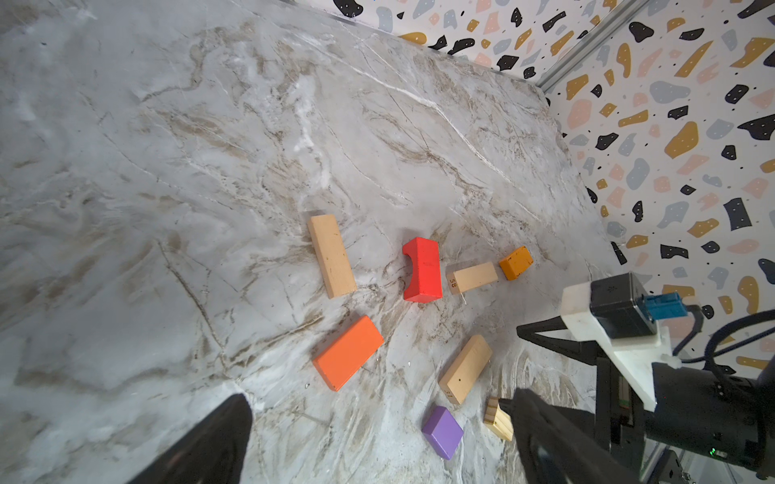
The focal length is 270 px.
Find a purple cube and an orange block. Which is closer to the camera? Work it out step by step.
Purple cube: at (442, 430), depth ≈ 25.8 cm
Orange block: at (340, 360), depth ≈ 23.3 cm
Comparison: 23.3 < 25.8
Closer to the camera: orange block
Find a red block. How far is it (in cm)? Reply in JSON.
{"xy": [424, 291], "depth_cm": 28.0}
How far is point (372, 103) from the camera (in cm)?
37.1
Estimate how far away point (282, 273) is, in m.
0.247
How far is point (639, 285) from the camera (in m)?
0.187
